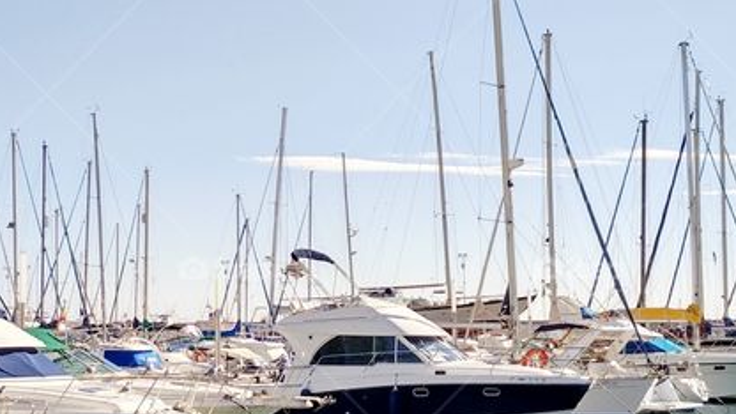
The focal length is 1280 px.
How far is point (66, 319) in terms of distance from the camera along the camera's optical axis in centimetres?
6055

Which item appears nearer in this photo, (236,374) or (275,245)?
(236,374)

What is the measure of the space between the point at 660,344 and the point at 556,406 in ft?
52.6

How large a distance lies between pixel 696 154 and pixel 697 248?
12.7 feet

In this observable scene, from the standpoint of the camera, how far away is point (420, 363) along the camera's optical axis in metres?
29.6

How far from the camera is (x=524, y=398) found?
29.1 meters

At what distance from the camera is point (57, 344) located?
1234 inches

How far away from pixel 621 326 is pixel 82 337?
761 inches

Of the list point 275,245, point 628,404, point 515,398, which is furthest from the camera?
point 275,245

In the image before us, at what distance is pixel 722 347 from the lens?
51.6m

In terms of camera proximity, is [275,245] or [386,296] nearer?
[386,296]

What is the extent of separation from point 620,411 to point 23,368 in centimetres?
1661

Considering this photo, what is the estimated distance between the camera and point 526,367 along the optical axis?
3101cm

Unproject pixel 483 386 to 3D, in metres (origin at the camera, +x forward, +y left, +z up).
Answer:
(29.14, -2.54, -4.01)

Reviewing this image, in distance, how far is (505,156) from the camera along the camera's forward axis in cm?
3194

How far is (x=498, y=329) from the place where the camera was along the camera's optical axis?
141ft

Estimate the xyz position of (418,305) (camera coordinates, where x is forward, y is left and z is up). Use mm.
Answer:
(48504, -1833, -3676)

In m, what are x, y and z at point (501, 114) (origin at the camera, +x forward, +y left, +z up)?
(32.05, -3.21, 2.26)

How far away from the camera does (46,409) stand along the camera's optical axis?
22493 mm

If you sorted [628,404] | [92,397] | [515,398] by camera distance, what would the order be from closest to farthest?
[92,397] → [515,398] → [628,404]

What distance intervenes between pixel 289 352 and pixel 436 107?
15.1 m

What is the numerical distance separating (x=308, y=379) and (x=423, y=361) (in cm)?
272
